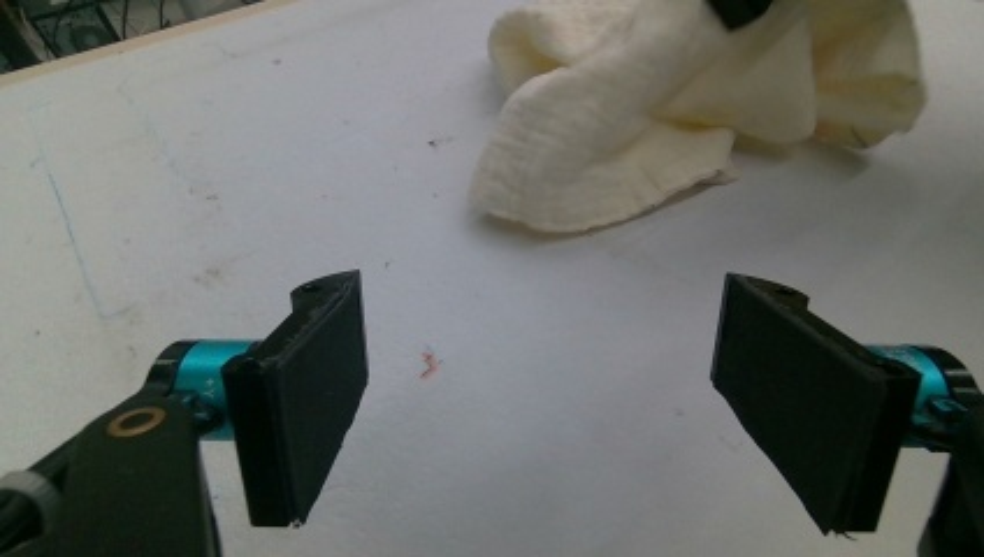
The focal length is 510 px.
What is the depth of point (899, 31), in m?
0.213
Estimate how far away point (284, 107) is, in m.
0.303
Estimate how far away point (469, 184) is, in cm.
24.8
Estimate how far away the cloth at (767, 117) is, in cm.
22.6
